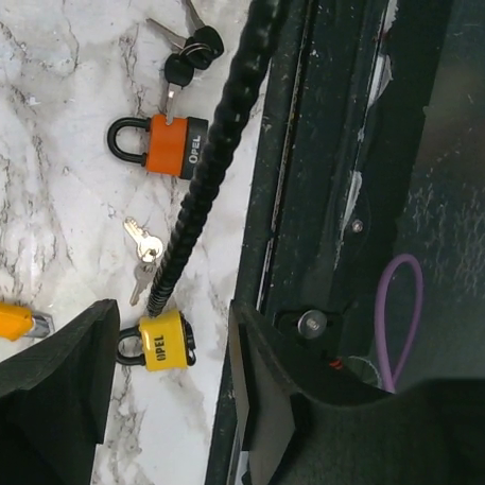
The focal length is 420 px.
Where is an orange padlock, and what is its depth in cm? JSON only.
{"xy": [175, 143], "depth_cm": 30.4}
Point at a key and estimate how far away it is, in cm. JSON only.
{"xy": [150, 246], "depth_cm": 34.3}
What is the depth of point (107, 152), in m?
0.315
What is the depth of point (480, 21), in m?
0.359
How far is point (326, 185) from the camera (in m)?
0.368
